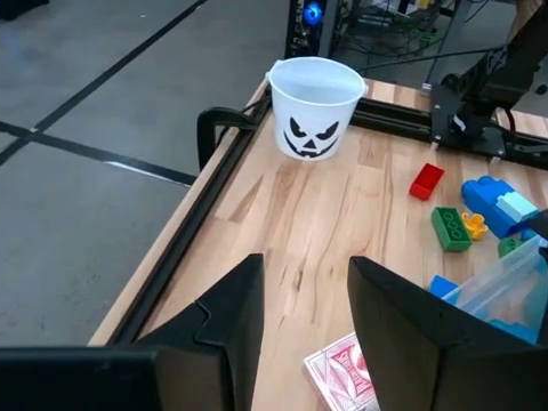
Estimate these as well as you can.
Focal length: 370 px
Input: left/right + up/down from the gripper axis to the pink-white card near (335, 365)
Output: right 0.047 m; down 0.219 m
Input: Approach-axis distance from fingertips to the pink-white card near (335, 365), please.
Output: approx. 0.198 m
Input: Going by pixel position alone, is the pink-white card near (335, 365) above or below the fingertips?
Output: below
